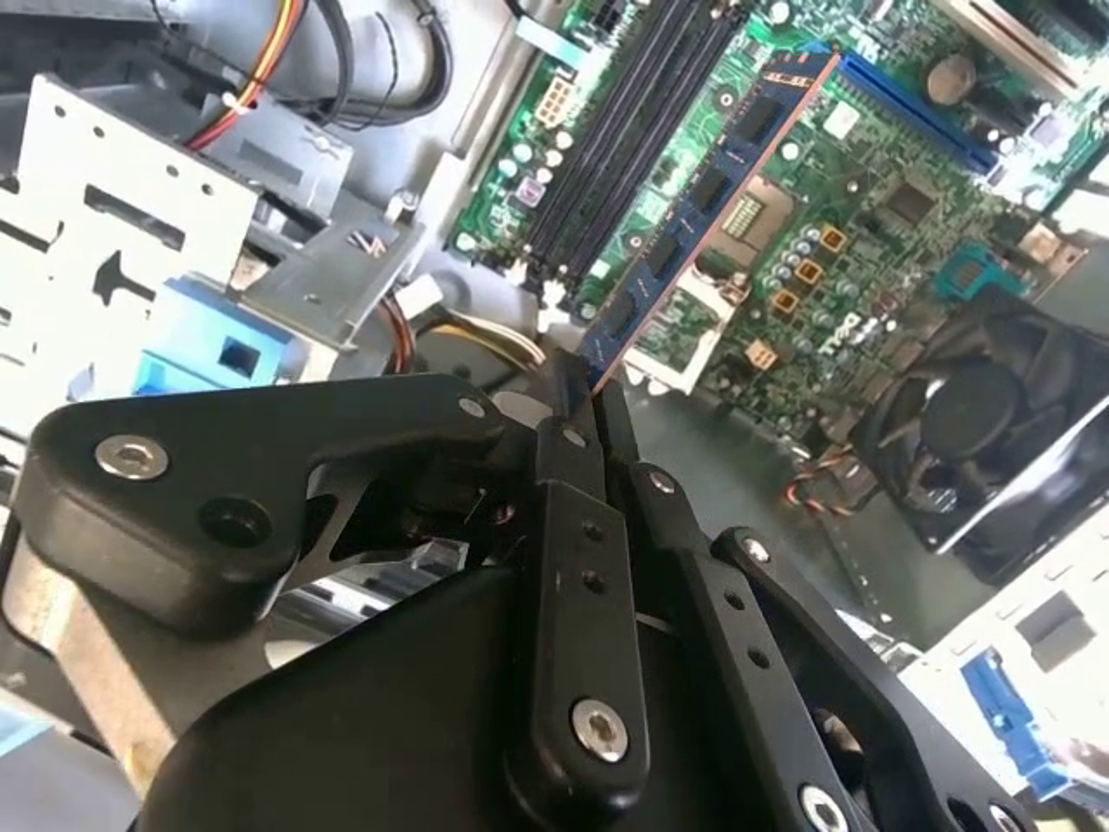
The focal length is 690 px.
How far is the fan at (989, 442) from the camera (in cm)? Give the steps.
Real size ≈ 9.2 cm
Opposite edges: (910, 522), (1094, 338)
Apparent size = sqrt((1094 - 910)^2 + (522 - 338)^2) = 260 px
Depth = focal length * real size / apparent size = 690 * 9.2 / 260 = 24.4 cm
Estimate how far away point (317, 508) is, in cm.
9.0
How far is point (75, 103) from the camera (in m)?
0.181
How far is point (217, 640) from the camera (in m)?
0.067
